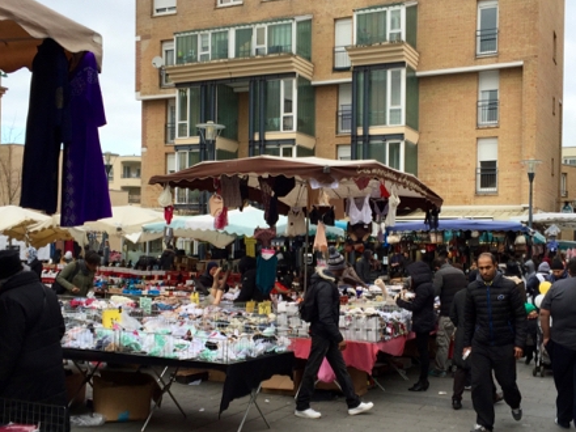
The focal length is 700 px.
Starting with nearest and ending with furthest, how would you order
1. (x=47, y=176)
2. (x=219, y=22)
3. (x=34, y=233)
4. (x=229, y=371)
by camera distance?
(x=47, y=176), (x=229, y=371), (x=34, y=233), (x=219, y=22)

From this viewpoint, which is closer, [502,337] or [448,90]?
[502,337]

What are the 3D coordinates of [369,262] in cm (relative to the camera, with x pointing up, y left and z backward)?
(-142, -251, -2122)

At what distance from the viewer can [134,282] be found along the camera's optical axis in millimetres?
17537

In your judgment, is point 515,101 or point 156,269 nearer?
point 156,269

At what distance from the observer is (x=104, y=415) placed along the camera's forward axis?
7.58 m

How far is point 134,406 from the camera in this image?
760 cm

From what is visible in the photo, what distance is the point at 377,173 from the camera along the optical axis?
9.92 metres

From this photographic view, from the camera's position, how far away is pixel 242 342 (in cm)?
705

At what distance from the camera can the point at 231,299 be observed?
1323 centimetres

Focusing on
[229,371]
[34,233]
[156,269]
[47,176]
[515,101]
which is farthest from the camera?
[515,101]

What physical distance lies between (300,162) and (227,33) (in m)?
26.6

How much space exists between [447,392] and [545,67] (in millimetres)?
25482

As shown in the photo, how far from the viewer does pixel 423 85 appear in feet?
107

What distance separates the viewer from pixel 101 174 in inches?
175

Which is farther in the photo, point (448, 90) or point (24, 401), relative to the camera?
point (448, 90)

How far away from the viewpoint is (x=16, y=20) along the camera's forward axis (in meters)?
3.65

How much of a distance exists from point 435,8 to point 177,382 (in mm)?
26442

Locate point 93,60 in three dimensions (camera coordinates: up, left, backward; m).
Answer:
(0.94, 1.18, -4.32)

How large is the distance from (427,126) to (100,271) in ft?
59.3

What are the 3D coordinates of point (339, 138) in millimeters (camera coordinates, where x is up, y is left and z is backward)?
(3777, -2518, -33876)

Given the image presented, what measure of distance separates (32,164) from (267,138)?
97.7ft

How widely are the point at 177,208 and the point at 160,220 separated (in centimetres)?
1614
